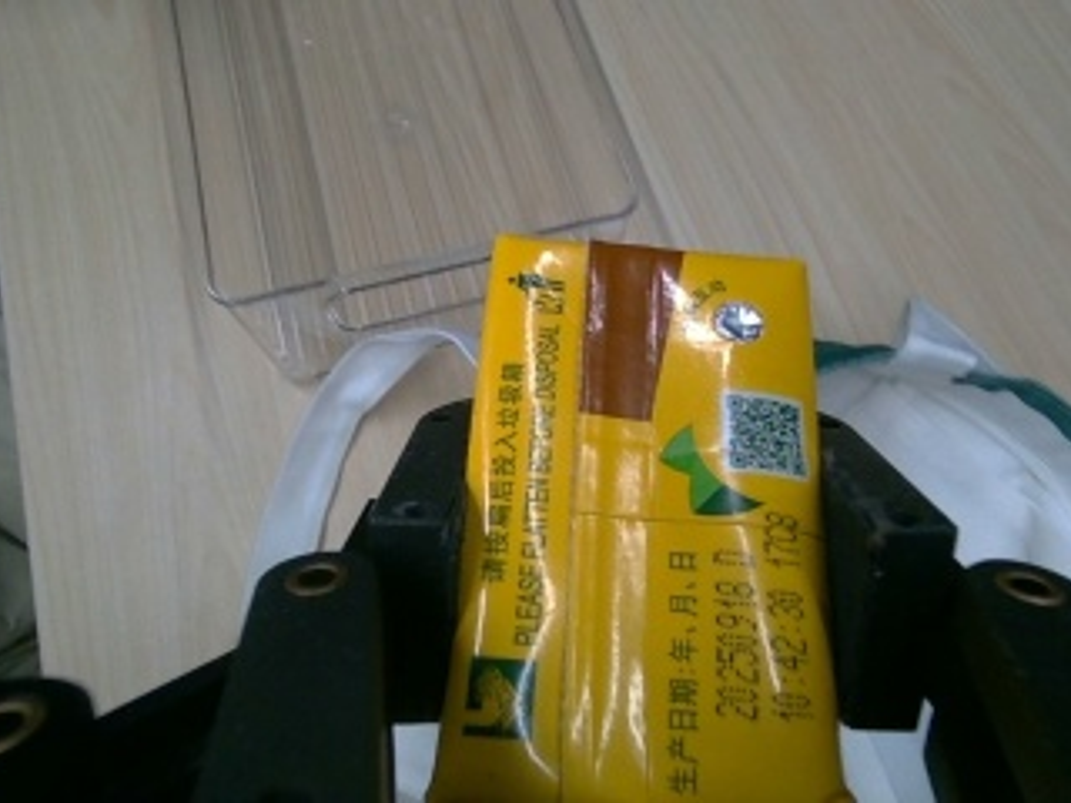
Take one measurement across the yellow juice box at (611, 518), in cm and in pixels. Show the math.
Actual size ≈ 3.9 cm
Edge pixels: (470, 518), (818, 518)
Size in the image = 818 - 470 = 348 px
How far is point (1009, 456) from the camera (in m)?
0.27
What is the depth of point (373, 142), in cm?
36.5
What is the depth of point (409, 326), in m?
0.33
